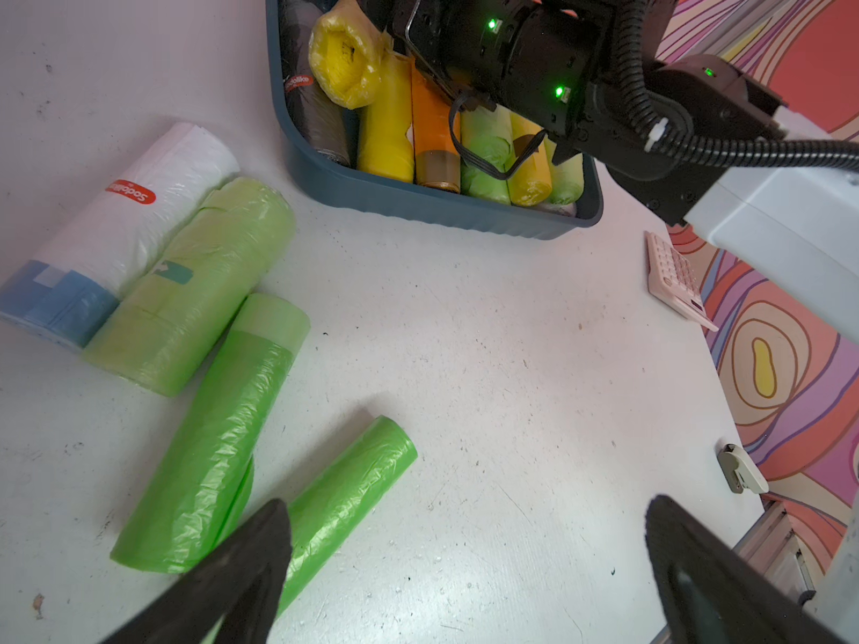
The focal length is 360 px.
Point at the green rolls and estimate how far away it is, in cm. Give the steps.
Position in the image: (347, 497)
Edge pixels: (304, 491), (352, 532)
Apparent size = sqrt((352 - 304)**2 + (532 - 491)**2) = 63 px
True size ~ 3.9 cm
Depth = focal length * true size / apparent size = 360 * 3.9 / 63 = 22.3 cm
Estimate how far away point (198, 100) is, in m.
0.285
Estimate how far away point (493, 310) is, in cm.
38.7
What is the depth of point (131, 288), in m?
0.202
